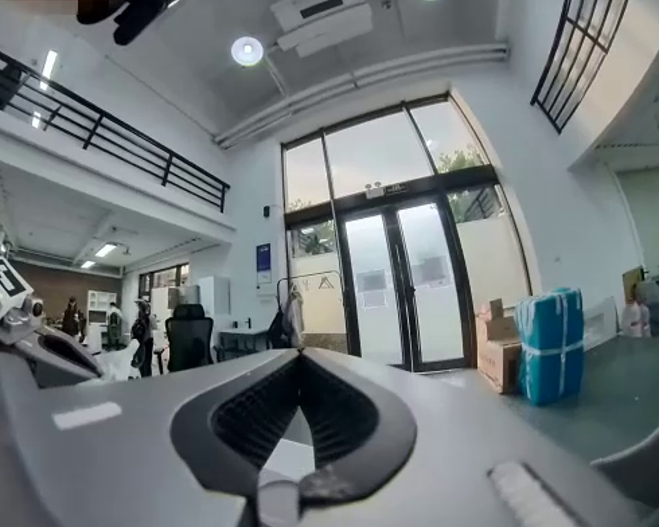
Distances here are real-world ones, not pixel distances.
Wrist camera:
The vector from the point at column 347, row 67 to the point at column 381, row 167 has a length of 220 cm.
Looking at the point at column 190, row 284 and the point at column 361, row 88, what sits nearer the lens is the point at column 361, row 88.
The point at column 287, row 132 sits 335 cm from the camera.
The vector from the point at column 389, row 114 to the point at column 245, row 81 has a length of 292 cm.
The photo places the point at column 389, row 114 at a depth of 303 cm.
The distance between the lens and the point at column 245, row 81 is 293 cm.
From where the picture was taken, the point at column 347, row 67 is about 287 cm away.
